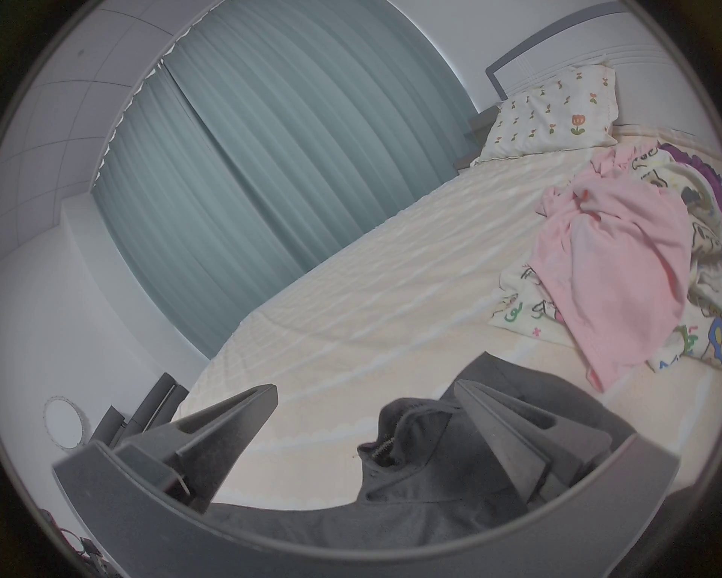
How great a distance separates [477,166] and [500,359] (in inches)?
40.43

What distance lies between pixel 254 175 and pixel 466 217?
4.288 ft

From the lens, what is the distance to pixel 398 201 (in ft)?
3.953

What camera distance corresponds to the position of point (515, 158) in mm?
541

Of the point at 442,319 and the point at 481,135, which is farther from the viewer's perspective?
the point at 481,135

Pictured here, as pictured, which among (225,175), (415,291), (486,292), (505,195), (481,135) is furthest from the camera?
(225,175)

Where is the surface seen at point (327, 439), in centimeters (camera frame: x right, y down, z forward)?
(-3.6, 16.1, 17.6)

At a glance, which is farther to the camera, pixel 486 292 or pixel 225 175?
pixel 225 175

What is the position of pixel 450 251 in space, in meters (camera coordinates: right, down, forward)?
(0.166, -0.069, 0.337)

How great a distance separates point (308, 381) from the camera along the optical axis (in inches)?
10.99

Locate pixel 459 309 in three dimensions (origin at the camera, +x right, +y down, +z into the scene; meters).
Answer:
(0.119, 0.024, 0.220)

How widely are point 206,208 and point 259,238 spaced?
499 mm

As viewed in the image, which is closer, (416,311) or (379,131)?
(416,311)

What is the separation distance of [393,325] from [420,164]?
1248 millimetres

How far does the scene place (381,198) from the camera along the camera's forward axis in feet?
3.913

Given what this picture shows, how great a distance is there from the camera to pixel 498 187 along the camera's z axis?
1.421 ft

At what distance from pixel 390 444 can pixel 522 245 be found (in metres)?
0.290

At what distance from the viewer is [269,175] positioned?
3.588ft

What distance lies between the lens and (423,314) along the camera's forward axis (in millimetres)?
252

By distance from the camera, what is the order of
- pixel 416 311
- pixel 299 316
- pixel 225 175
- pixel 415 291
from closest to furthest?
pixel 416 311, pixel 415 291, pixel 299 316, pixel 225 175

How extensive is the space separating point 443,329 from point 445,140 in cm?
142.5

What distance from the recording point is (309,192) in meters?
1.159

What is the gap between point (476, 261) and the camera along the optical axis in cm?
26.8
